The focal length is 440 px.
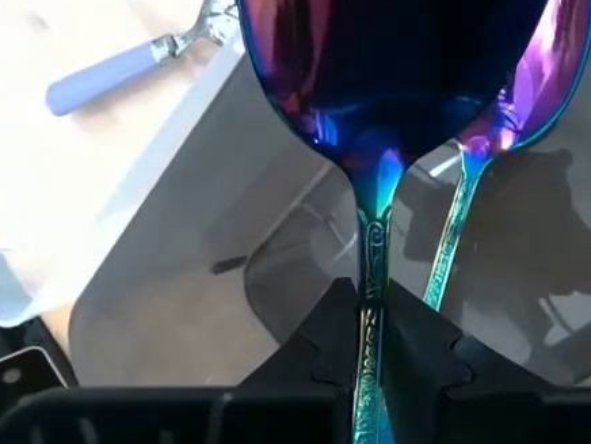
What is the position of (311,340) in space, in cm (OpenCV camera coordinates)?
(0.3, 1.9, 7.1)

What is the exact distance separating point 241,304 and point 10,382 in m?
0.153

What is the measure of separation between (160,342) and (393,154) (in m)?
0.122

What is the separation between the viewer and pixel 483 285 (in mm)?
153

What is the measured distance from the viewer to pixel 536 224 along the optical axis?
0.142m

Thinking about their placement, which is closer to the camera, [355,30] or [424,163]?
[355,30]

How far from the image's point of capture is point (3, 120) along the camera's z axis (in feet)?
0.946

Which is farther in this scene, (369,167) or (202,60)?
(202,60)

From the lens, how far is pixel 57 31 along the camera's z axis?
0.252 meters

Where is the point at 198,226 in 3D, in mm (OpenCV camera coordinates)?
(-33, 1, 155)

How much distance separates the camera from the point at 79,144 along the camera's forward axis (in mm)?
255

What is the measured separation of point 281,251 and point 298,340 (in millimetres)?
123

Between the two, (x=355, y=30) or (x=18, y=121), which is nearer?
(x=355, y=30)

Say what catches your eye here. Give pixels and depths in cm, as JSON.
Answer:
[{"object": "iridescent purple-blue spoon", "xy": [414, 53], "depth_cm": 7.7}, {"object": "handle", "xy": [372, 287], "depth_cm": 9.8}]

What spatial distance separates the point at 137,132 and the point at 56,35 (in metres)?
0.081

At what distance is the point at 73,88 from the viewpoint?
0.238 metres

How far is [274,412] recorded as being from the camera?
3.5 centimetres

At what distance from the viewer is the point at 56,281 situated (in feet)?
0.927
